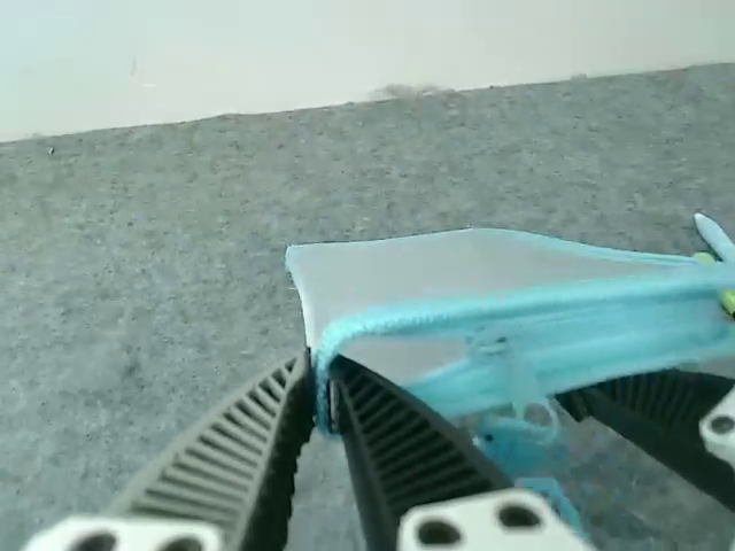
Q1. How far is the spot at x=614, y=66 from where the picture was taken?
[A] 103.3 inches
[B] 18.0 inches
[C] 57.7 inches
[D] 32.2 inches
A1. B

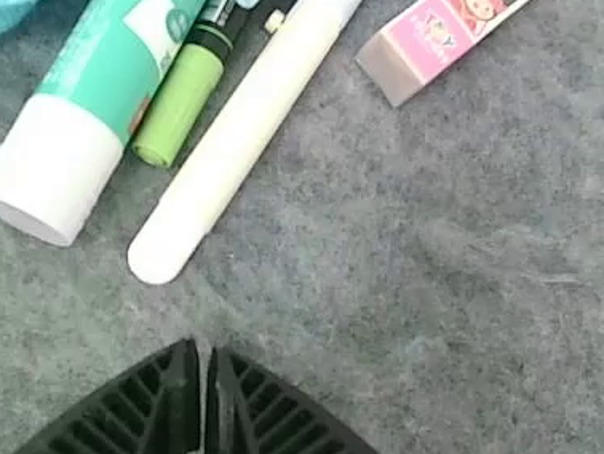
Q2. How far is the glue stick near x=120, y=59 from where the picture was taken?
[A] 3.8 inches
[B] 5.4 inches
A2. B

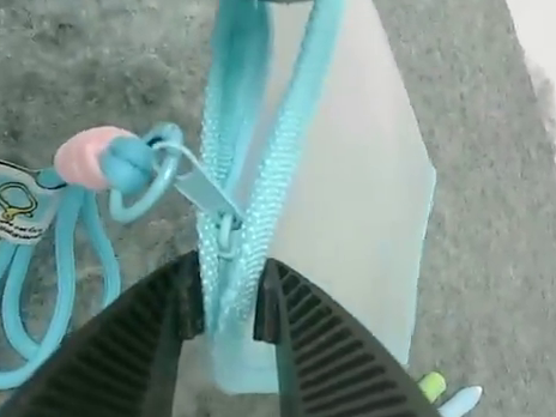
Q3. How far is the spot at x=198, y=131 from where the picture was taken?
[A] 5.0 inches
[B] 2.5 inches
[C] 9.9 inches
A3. C

